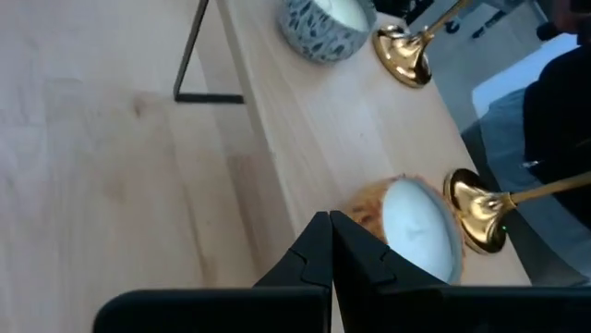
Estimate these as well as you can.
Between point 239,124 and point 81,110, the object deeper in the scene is point 239,124.
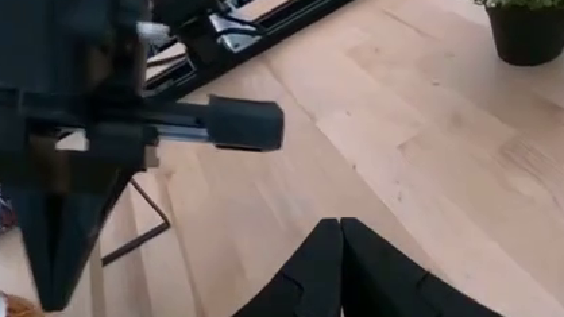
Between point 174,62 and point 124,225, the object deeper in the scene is point 174,62.
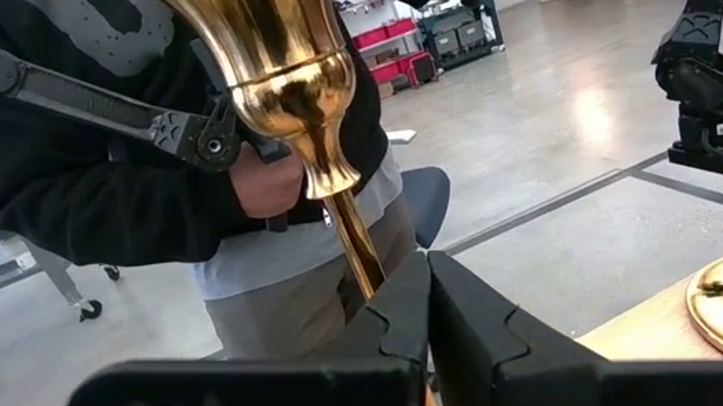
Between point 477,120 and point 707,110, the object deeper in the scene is point 477,120.
